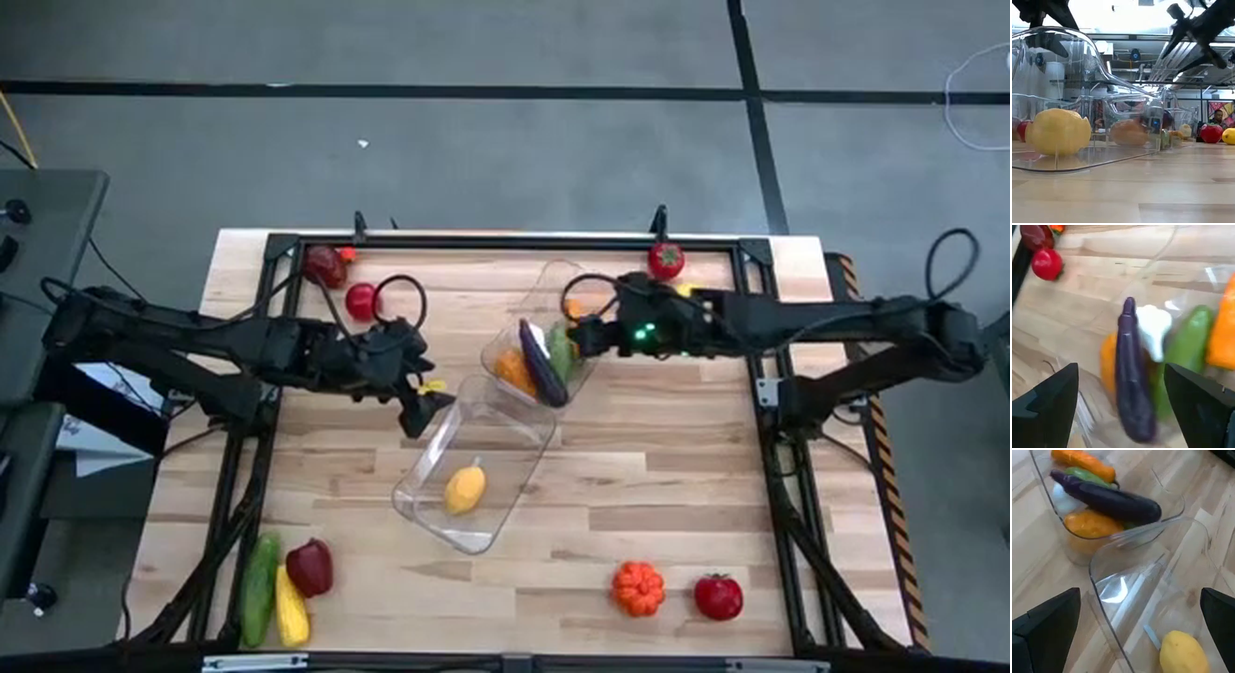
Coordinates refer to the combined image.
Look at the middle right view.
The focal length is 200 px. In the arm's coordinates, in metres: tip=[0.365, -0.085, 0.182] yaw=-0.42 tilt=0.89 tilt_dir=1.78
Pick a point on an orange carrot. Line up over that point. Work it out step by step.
Orange carrot: pixel (1232, 318)
Where the gripper would land: (1202, 389)
Error right in the image ≈ 0.049 m
Error up in the image ≈ 0.073 m
Image right, in the arm's axes = (cos(yaw), sin(yaw)) = (cos(-0.42), sin(-0.42)) = (0.913, -0.408)
Image up, in the arm's axes = (-sin(yaw), cos(yaw)) = (0.408, 0.913)
Move = error right × image right + error up × image up = 0.049 × (0.913, -0.408) + 0.073 × (0.408, 0.913) = (0.075, 0.047) m
New position = tip + move = (0.365, -0.085) + (0.075, 0.047) = (0.440, -0.038) m
Distance to move = √(0.075² + 0.047²) = 0.089 m
Lined up to begin with (within 0.02 m)? 0.089 ≥ 0.02, so no
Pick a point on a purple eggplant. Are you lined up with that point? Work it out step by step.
Purple eggplant: pixel (1133, 374)
Where the gripper would land: (1202, 389)
Error right in the image ≈ -0.054 m
Error up in the image ≈ 0.015 m
Image right, in the arm's axes = (cos(yaw), sin(yaw)) = (cos(-0.42), sin(-0.42)) = (0.913, -0.408)
Image up, in the arm's axes = (-sin(yaw), cos(yaw)) = (0.408, 0.913)
Move = error right × image right + error up × image up = -0.054 × (0.913, -0.408) + 0.015 × (0.408, 0.913) = (-0.043, 0.036) m
New position = tip + move = (0.365, -0.085) + (-0.043, 0.036) = (0.322, -0.049) m
Distance to move = √((-0.043)² + 0.036²) = 0.056 m
Lined up (within 0.02 m)? 0.056 ≥ 0.02, so no
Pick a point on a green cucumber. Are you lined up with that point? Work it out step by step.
Green cucumber: pixel (1186, 346)
Where the gripper would land: (1202, 389)
Error right in the image ≈ -0.002 m
Error up in the image ≈ 0.048 m
Image right, in the arm's axes = (cos(yaw), sin(yaw)) = (cos(-0.42), sin(-0.42)) = (0.913, -0.408)
Image up, in the arm's axes = (-sin(yaw), cos(yaw)) = (0.408, 0.913)
Move = error right × image right + error up × image up = -0.002 × (0.913, -0.408) + 0.048 × (0.408, 0.913) = (0.018, 0.045) m
New position = tip + move = (0.365, -0.085) + (0.018, 0.045) = (0.383, -0.040) m
Distance to move = √(0.018² + 0.045²) = 0.048 m
Lined up (within 0.02 m)? 0.048 ≥ 0.02, so no
